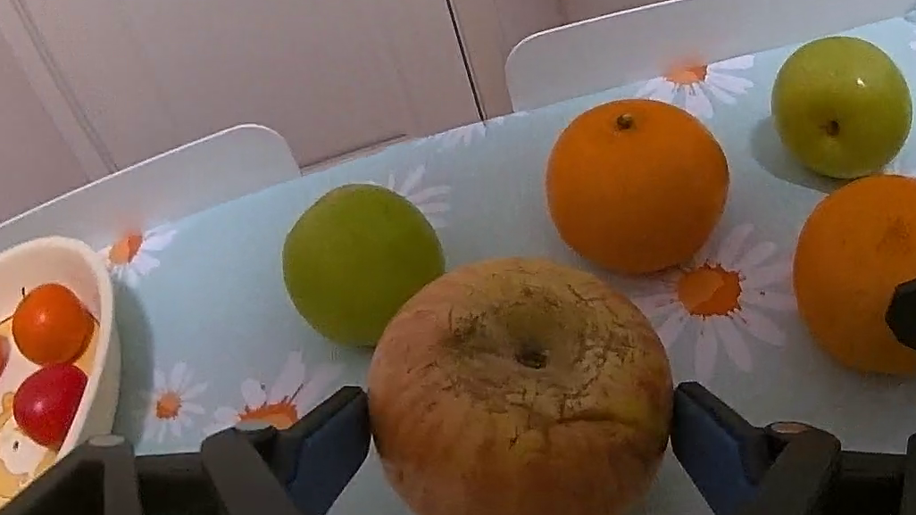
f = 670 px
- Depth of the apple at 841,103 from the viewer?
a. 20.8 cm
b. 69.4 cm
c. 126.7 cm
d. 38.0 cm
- a.
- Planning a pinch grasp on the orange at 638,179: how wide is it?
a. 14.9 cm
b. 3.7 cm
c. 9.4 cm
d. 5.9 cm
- d.
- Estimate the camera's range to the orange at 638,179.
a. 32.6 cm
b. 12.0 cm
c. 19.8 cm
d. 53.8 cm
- c.
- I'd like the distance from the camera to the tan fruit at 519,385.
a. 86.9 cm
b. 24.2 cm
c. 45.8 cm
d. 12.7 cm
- d.
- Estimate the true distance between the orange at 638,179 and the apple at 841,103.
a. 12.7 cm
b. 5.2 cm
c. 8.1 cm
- c.
